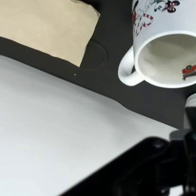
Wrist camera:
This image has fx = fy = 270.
From the lens, the point at x=156, y=109 is about 54 centimetres away.
The distance from the camera to the point at x=38, y=189 is 51 centimetres.
In camera coordinates, the point at x=162, y=29 has a depth of 26 centimetres.
The actual distance between the point at x=156, y=109 and the point at x=38, y=189 is close to 26 centimetres.
The distance from the point at x=162, y=29 to the point at x=78, y=125 is 36 centimetres.
Measured from the camera, the farther of the point at x=150, y=51 and the point at x=90, y=30 is the point at x=90, y=30.
